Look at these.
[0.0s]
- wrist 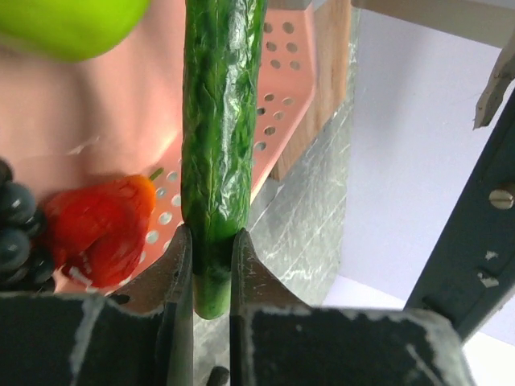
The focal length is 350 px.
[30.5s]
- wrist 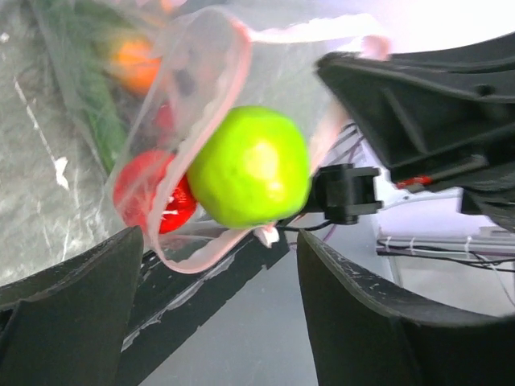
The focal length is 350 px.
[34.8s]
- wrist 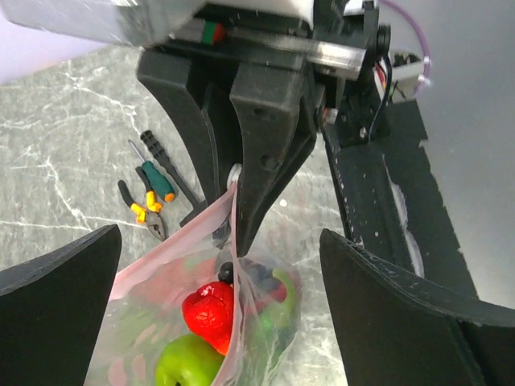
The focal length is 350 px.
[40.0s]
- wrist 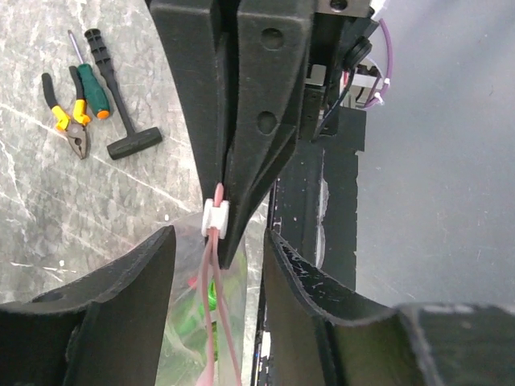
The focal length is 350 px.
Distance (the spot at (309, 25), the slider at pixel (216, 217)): 0.084 metres.
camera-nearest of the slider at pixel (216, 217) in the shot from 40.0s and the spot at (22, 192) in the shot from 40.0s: The slider at pixel (216, 217) in the shot from 40.0s.
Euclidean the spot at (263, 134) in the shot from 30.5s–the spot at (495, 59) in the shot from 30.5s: 0.125 metres.
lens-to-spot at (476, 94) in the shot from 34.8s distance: 0.480 metres.
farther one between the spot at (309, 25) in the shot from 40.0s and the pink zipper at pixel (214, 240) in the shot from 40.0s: The pink zipper at pixel (214, 240) in the shot from 40.0s.
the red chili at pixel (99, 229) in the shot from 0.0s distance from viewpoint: 0.167 metres.
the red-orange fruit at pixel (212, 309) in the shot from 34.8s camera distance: 0.212 metres.
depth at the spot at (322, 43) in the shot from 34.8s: 0.109 metres.
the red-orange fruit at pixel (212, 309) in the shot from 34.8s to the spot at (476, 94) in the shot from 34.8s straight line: 0.464 metres.
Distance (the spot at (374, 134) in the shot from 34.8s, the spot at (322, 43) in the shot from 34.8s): 0.407 metres.
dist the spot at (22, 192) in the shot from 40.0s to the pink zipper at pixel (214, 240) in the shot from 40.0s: 0.402 metres.
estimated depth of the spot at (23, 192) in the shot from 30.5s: 0.311 metres.
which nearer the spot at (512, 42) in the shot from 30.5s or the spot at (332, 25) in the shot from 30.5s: The spot at (332, 25) in the shot from 30.5s.
